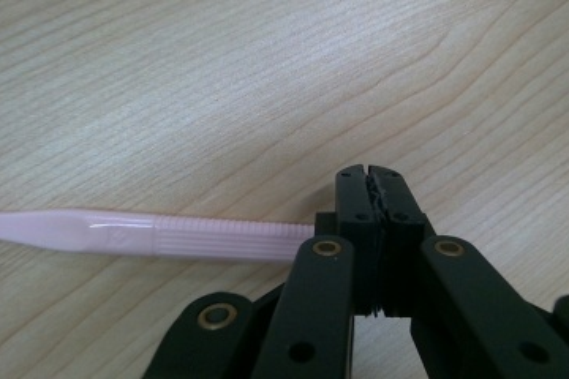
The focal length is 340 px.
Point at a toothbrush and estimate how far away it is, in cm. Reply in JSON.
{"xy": [79, 231], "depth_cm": 9.9}
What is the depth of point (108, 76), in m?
0.098
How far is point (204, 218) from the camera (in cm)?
10.7
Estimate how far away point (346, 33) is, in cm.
11.2
